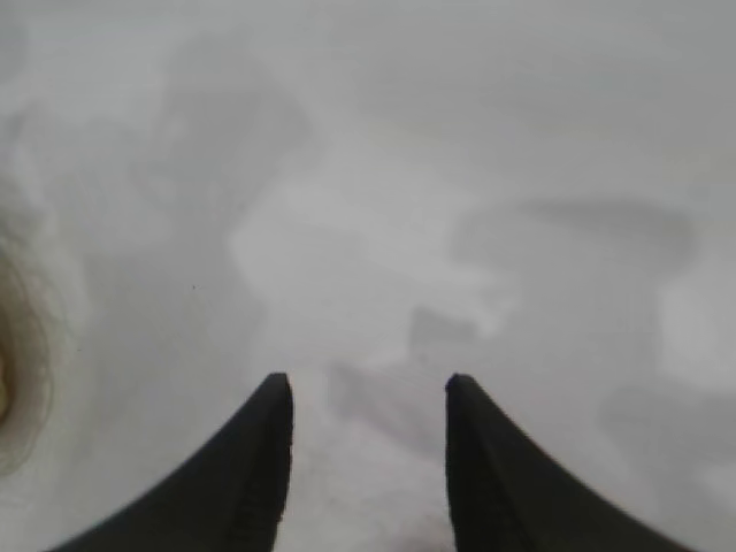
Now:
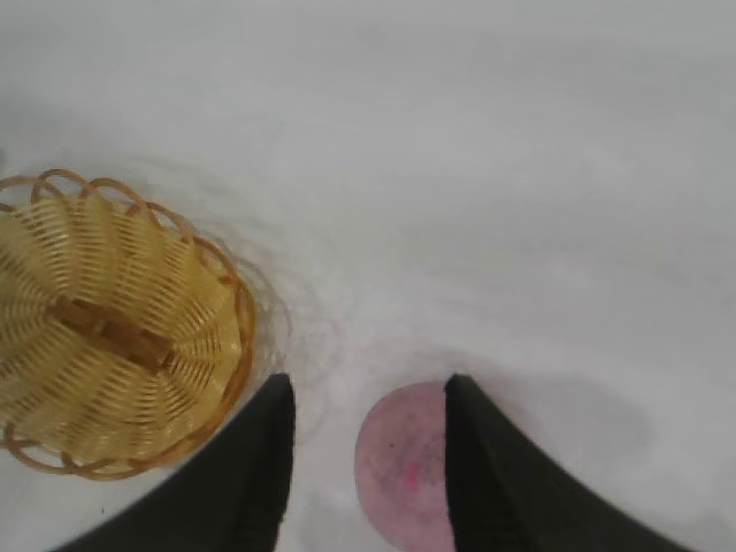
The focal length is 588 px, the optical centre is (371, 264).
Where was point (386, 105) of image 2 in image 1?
[405, 187]
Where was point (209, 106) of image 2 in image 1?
[195, 153]
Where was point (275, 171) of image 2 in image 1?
[271, 256]
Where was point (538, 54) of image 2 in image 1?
[606, 144]
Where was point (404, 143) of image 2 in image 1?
[423, 244]
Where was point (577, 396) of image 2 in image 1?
out of view
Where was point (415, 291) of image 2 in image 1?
[425, 440]
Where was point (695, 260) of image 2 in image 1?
out of view
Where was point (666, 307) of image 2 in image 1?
out of view
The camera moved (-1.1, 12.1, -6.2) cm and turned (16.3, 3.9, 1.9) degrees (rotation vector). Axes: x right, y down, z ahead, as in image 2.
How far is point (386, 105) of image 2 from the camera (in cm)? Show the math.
In image 1: (405, 187)
Lens distortion: small
Without the rotation = (405, 187) rotated by (-16.3, -3.9, -1.9) degrees = (365, 355)
Parallax in y = 355 - 105 = 250 px
Pixels from centre = 355 - 264 = 91 px
Depth = (focal length × move down - pixels from centre × move ahead) / parallax = (588 × 12.1 - 91 × (-6.2)) / 250 = (7114.8 - (-564.2)) / 250 = 7679 / 250 = 30.7 cm
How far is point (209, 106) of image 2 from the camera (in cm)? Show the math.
In image 1: (195, 153)
Lens distortion: small
Without the rotation = (195, 153) rotated by (-16.3, -3.9, -1.9) degrees = (152, 328)
Parallax in y = 328 - 106 = 222 px
Pixels from centre = 328 - 264 = 64 px
Depth = (focal length × move down - pixels from centre × move ahead) / parallax = (588 × 12.1 - 64 × (-6.2)) / 222 = (7114.8 - (-396.8)) / 222 = 7511.6 / 222 = 33.8 cm
